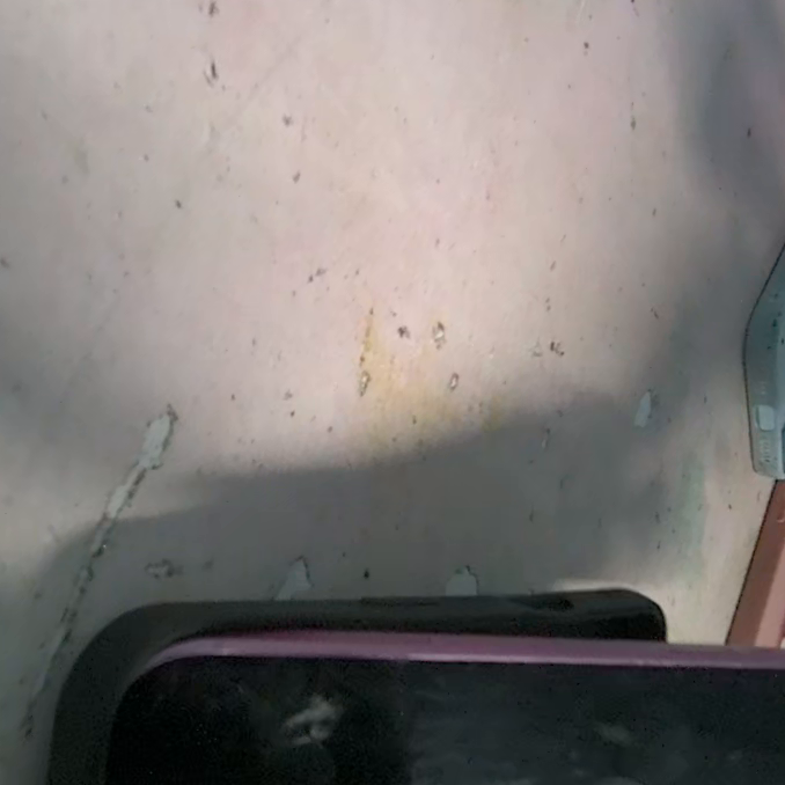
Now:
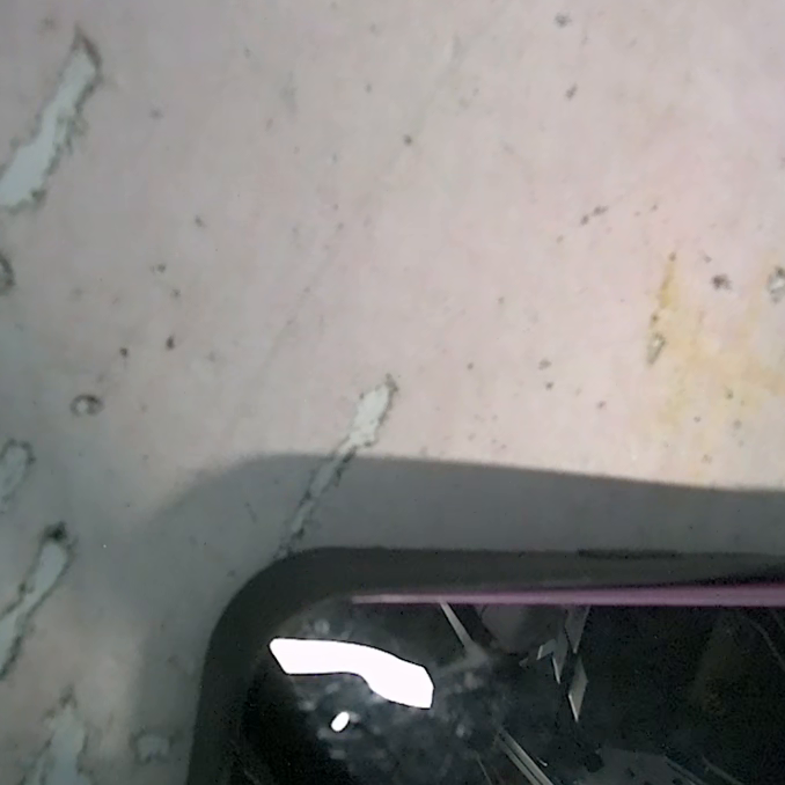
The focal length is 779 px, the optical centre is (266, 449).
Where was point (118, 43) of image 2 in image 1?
out of view
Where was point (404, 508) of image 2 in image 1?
[186, 524]
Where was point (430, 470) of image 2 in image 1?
[206, 489]
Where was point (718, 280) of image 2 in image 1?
[402, 331]
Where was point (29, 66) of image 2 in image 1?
out of view
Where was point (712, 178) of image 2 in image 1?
[395, 252]
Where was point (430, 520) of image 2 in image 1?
[207, 534]
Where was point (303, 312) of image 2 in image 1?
[98, 348]
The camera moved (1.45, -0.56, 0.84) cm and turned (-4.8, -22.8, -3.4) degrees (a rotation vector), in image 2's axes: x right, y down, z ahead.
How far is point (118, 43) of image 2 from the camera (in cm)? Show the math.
Match in image 1: out of view, so can't triangulate
Depth by eye ≈ 7.3 cm
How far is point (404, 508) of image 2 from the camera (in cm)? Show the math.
Match in image 1: (186, 524)
Lens distortion: small
With the camera's turn undone = (186, 524) rotated by (4.8, 22.8, 3.4) degrees = (500, 464)
Disparity in x = 500 - 404 = 96 px
Pixels from centre = 500 - 266 = 234 px
Depth = (focal length × move right - pixels from centre × move ahead) / disparity = (779 × 1.45 - 234 × 0.84) / 96 = (1129.55 - 196.56) / 96 = 932.99 / 96 = 9.7 cm
